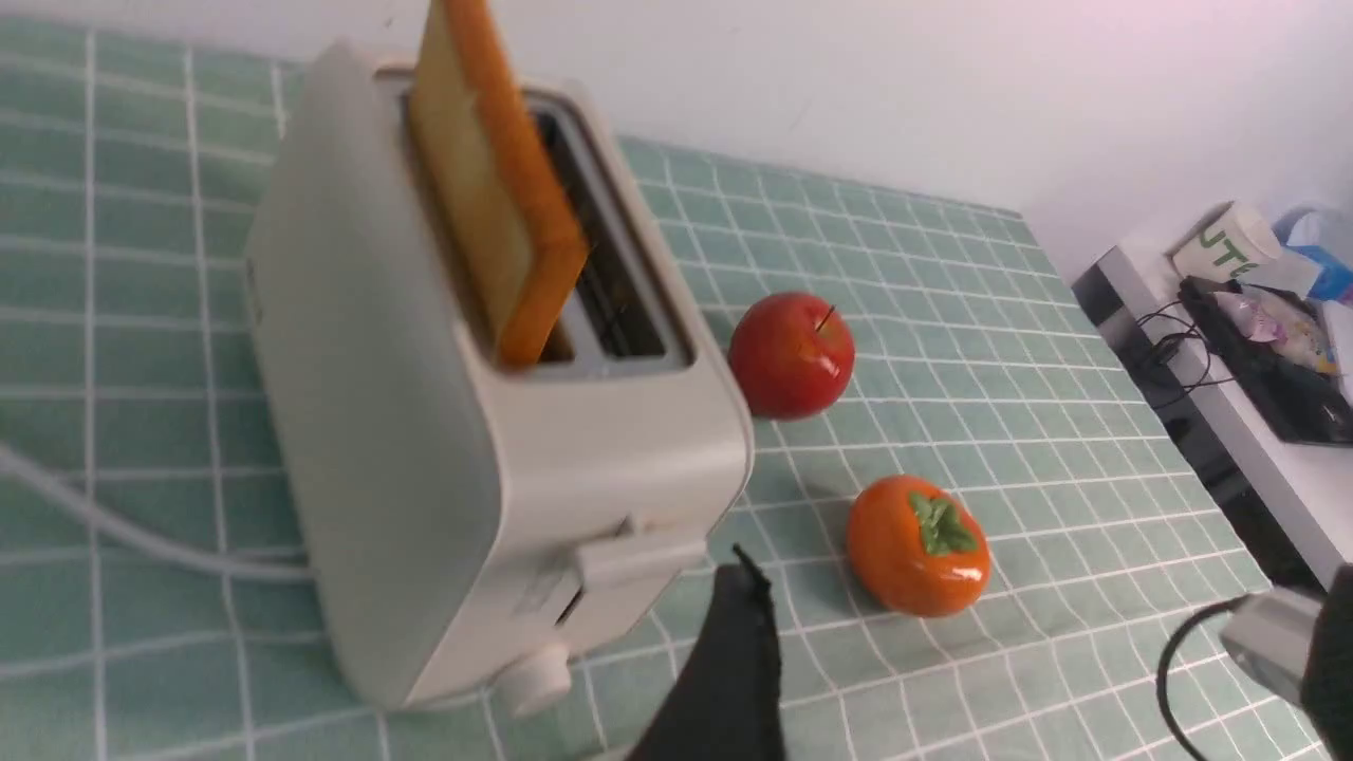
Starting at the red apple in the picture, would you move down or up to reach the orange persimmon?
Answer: Down
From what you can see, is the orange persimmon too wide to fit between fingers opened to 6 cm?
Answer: Yep
